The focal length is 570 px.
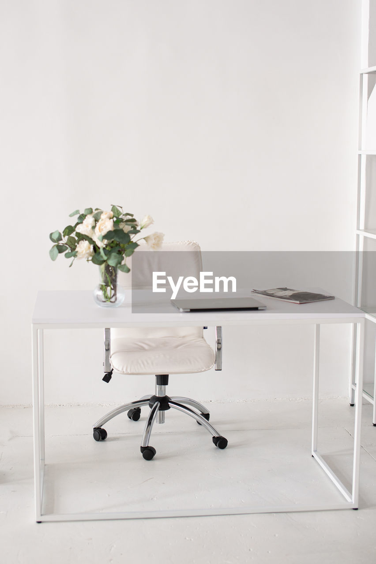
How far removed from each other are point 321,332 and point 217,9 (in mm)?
2035

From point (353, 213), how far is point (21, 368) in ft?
7.33

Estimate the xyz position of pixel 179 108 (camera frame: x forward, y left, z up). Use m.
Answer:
(3.30, 0.05, 1.01)

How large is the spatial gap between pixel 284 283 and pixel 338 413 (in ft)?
2.75

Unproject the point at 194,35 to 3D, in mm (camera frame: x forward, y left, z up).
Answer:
(3248, -39, 1406)

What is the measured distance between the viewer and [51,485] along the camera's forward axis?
99.9 inches

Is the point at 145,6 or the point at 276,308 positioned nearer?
the point at 276,308

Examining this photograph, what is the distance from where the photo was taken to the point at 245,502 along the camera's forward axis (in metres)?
2.40

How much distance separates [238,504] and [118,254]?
3.80 feet

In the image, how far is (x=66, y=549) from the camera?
210 cm

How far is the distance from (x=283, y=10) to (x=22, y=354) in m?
2.53

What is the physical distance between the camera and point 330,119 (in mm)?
3410

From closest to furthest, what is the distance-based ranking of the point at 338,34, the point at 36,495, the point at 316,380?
the point at 36,495 → the point at 316,380 → the point at 338,34

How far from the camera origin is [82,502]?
2396mm

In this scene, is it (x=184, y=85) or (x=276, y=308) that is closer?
(x=276, y=308)

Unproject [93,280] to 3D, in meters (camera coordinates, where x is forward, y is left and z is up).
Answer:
(3.41, 0.56, 0.01)

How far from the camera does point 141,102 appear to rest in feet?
10.7

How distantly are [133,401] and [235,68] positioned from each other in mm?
1984

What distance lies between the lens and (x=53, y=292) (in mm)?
2730

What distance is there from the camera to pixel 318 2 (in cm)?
330

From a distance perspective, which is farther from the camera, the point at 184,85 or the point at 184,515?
the point at 184,85

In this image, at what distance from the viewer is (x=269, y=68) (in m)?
3.32

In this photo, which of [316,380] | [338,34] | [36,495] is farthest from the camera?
[338,34]
